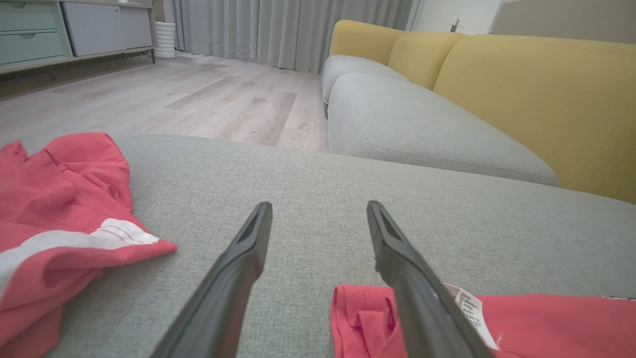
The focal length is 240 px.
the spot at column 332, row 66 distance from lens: 192.0 cm
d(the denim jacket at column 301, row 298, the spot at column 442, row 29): not in this picture
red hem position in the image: column 357, row 318
